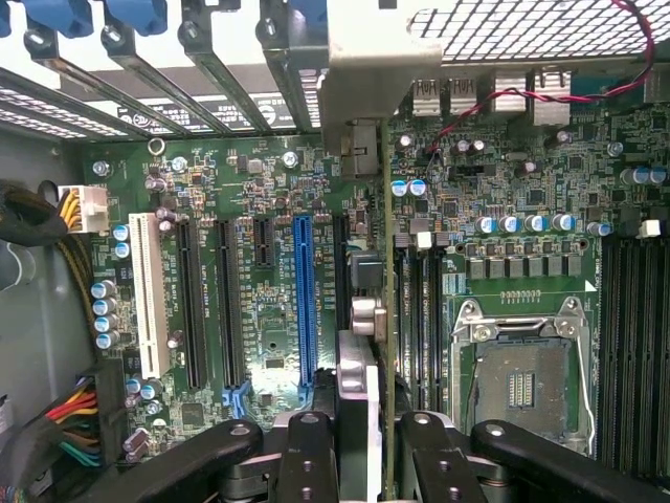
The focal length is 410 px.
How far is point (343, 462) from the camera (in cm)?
11.1
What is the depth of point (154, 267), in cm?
21.0
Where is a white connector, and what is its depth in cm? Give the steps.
Position in the image: (144, 238)
Edges: (143, 214), (156, 378)
Apparent size = √((156 - 143)² + (378 - 214)²) = 165 px
True size ≈ 8.4 cm
Depth = focal length · true size / apparent size = 410 · 8.4 / 165 = 20.9 cm
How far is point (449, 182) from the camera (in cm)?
21.5
